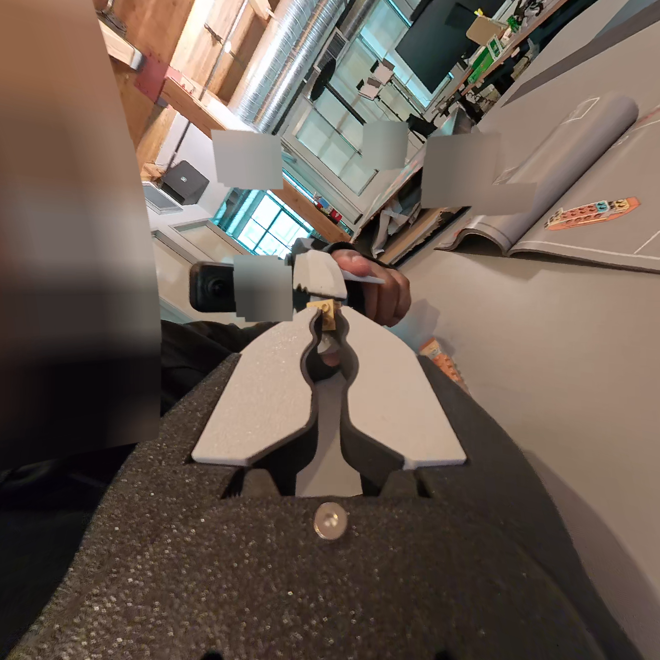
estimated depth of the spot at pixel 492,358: 18.3cm
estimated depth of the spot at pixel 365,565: 4.5cm
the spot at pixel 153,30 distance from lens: 239.6cm
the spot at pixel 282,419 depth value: 7.3cm
